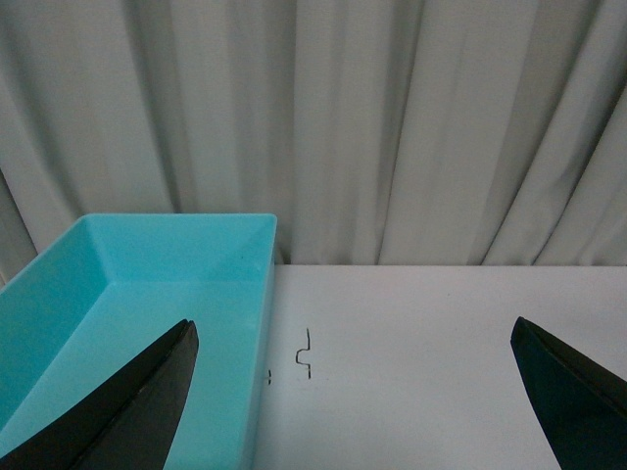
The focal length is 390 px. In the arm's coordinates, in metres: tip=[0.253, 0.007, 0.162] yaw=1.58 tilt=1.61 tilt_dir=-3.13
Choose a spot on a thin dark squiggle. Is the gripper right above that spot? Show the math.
Thin dark squiggle: pixel (298, 352)
Spot straight below the gripper: below the image
Offset right in the image ~ -0.019 m
Offset up in the image ~ 0.238 m
Image right, in the arm's axes = (cos(yaw), sin(yaw)) = (cos(1.58), sin(1.58)) = (-0.009, 1.000)
Image up, in the arm's axes = (-sin(yaw), cos(yaw)) = (-1.000, -0.009)
Move = offset right * image right + offset up * image up = -0.019 * (-0.009, 1.000) + 0.238 * (-1.000, -0.009) = (-0.238, -0.021) m
New position = tip + move = (0.253, 0.007) + (-0.238, -0.021) = (0.015, -0.014) m
Distance to move = sqrt((-0.238)**2 + (-0.021)**2) = 0.239 m
Lined up (within 0.02 m)? 0.239 >= 0.02, so no
